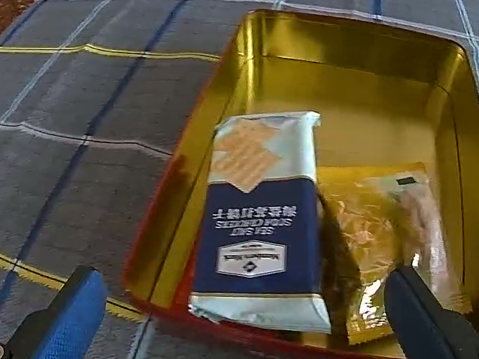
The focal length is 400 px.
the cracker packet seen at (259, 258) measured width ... 0.054 m.
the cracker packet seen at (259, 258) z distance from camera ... 0.164 m.
